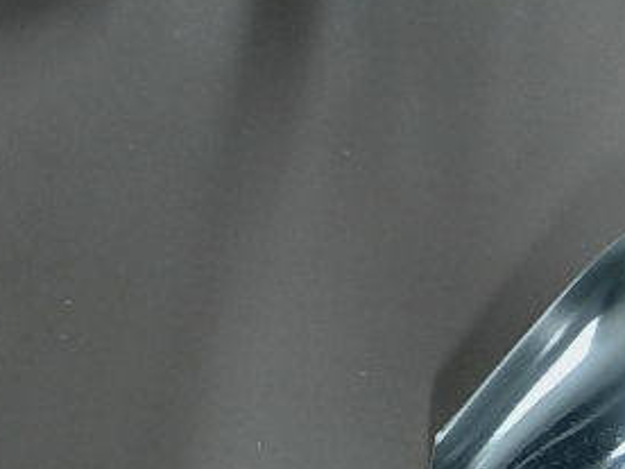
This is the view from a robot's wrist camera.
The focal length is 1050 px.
| depth to the spot at (x=347, y=449) (mm) | 361 |
| the spot at (x=492, y=252) camera range (mm) | 370 |
| distance from camera to the spot at (x=617, y=44) (mm) | 379 |
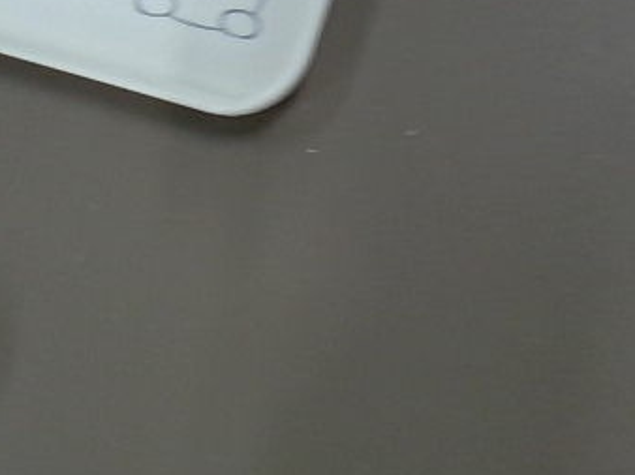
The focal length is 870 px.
| depth to the spot at (x=228, y=141) (mm) | 373 |
| the spot at (x=119, y=321) camera range (mm) | 377 |
| distance from camera to the spot at (x=12, y=290) (mm) | 391 |
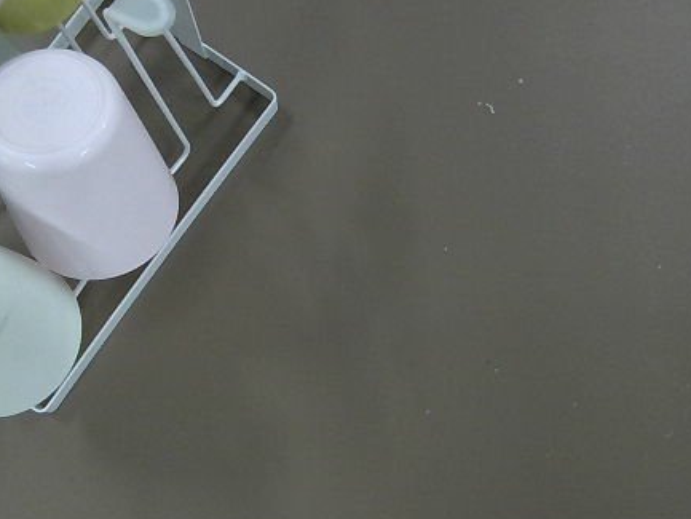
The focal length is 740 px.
| depth to the spot at (x=495, y=110) (mm) | 462 |
| the spot at (x=35, y=139) camera range (mm) | 277 |
| distance from camera to the spot at (x=112, y=291) (mm) | 428 |
